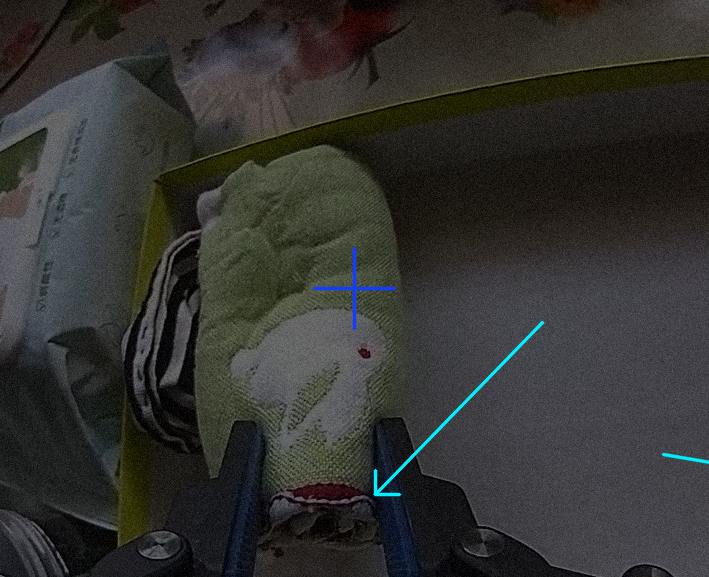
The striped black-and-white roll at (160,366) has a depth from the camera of 6 inches.
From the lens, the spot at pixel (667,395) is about 5 inches away.
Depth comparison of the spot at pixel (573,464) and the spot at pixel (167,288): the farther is the spot at pixel (167,288).
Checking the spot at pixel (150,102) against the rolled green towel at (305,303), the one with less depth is the rolled green towel at (305,303).
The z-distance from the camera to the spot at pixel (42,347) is 6 inches.
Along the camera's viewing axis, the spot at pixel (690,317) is 5 inches out.
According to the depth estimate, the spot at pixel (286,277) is 6 inches from the camera.
